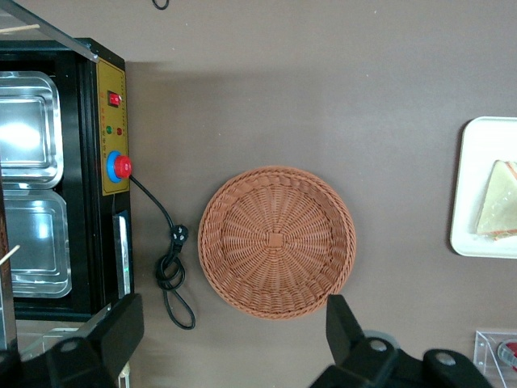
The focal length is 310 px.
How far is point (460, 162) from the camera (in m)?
0.588
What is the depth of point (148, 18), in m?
0.599
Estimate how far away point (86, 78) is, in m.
0.491
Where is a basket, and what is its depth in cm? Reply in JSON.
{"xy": [277, 240], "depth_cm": 62.0}
